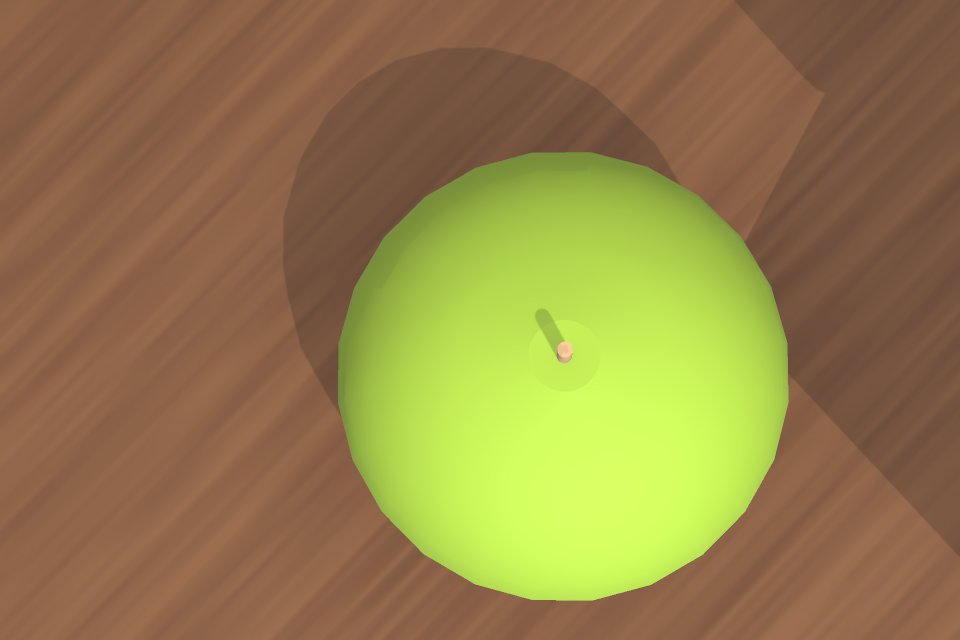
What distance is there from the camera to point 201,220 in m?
0.383

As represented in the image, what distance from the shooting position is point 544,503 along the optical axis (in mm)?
305

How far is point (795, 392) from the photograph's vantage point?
375 millimetres

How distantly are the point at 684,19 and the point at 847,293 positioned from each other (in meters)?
0.066

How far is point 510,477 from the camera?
11.96 inches

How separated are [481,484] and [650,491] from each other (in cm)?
2.8

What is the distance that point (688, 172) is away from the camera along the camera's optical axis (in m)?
0.381

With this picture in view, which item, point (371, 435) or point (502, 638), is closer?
point (371, 435)

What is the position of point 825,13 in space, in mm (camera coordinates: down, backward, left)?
(-64, -384, -72)

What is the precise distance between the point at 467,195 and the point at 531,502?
55mm

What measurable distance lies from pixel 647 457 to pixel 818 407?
8.2cm

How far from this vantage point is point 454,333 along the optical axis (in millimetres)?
305

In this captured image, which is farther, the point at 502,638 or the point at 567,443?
the point at 502,638

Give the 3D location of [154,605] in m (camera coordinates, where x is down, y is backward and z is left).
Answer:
(0.058, -0.374, 0.066)

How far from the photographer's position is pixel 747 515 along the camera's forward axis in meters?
0.372

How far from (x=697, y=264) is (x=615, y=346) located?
0.86 inches

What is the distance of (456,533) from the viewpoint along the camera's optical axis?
31.4cm

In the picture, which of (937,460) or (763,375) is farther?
(937,460)

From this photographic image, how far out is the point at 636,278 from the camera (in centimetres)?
30.5

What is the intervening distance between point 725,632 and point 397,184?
113mm

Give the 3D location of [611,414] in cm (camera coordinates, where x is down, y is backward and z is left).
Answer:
(1.5, -30.1, -2.1)
